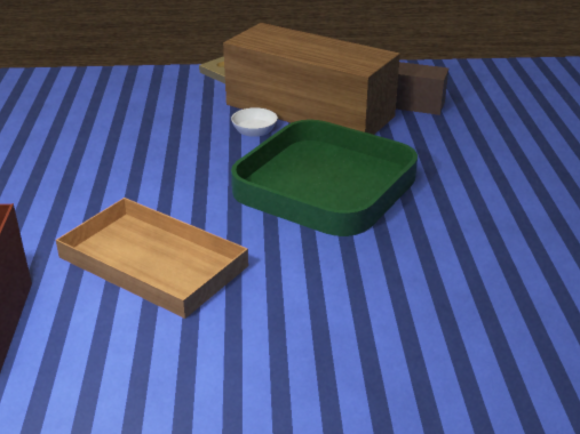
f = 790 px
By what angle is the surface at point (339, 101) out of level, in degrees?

90

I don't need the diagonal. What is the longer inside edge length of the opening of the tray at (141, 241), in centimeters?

18.4

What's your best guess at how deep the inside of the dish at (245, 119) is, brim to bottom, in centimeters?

1.5

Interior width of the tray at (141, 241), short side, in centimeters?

10.5

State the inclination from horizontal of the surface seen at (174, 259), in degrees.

0

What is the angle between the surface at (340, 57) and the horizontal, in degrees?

0

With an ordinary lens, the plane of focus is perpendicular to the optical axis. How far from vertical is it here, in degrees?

34

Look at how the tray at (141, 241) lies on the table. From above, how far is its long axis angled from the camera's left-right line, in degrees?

34

